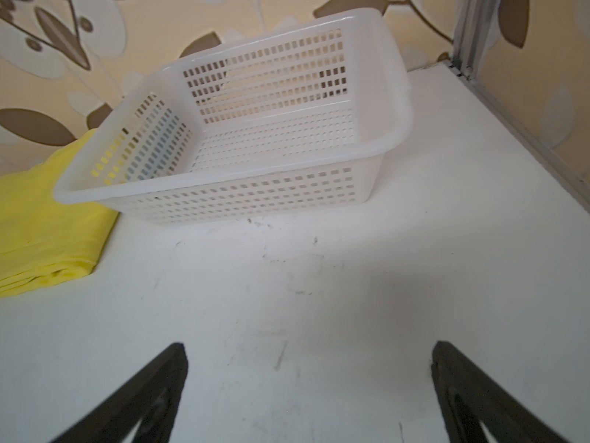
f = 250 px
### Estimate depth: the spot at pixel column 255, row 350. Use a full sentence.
The spot at pixel column 255, row 350 is at a depth of 22.6 cm.

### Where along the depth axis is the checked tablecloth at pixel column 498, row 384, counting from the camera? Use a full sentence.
This image doesn't seem to have a checked tablecloth in it.

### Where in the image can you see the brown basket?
I don't see any brown basket in this image.

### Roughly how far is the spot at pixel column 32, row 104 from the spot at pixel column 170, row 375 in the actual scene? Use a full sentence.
The segment joining the spot at pixel column 32, row 104 and the spot at pixel column 170, row 375 has a length of 57.7 cm.

